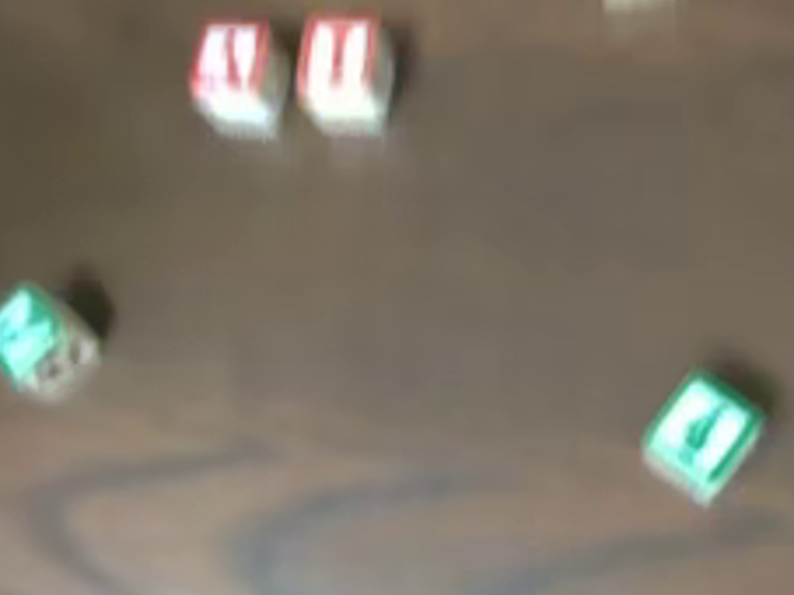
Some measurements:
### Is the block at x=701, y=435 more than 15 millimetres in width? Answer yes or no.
yes

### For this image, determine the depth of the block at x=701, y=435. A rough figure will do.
38 centimetres

